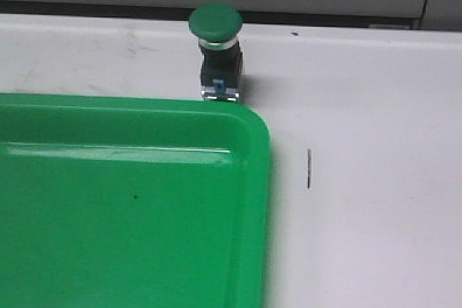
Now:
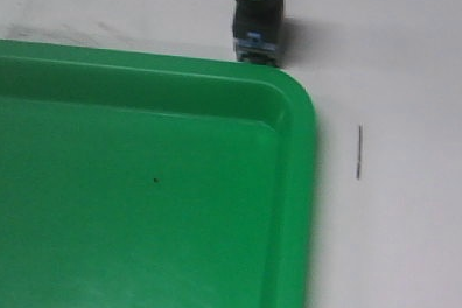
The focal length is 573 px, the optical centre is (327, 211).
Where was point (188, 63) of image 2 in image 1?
[163, 103]
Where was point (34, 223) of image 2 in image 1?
[30, 236]
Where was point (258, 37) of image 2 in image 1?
[221, 83]
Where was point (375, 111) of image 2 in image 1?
[321, 139]
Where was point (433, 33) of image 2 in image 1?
[366, 81]
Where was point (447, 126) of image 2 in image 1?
[382, 148]
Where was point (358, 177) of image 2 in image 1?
[309, 187]
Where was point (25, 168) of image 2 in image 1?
[23, 194]
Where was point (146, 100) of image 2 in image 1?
[128, 137]
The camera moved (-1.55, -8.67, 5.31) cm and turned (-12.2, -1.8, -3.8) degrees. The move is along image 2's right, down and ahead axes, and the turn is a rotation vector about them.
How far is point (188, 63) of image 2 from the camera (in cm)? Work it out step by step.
Match in image 1: (163, 103)
Lens distortion: small
Corrected for the turn = (163, 103) rotated by (12.2, 1.8, 3.8) degrees = (184, -40)
Parallax in y = -40 - 63 = -103 px
Pixels from centre = -40 - 211 = -251 px
Depth = (focal length · move down - pixels from centre · move ahead) / parallax = (573 · (-8.67) - (-251) · 5.31) / (-103) = (-4967.91 - (-1332.81)) / (-103) = -3635.1 / (-103) = 35.3 cm
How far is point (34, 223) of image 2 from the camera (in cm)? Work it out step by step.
Match in image 1: (30, 236)
Lens distortion: small
Corrected for the turn = (30, 236) rotated by (12.2, 1.8, 3.8) degrees = (51, 94)
Parallax in y = 94 - 223 = -129 px
Pixels from centre = 94 - 211 = -117 px
Depth = (focal length · move down - pixels from centre · move ahead) / parallax = (573 · (-8.67) - (-117) · 5.31) / (-129) = (-4967.91 - (-621.27)) / (-129) = -4346.64 / (-129) = 33.7 cm
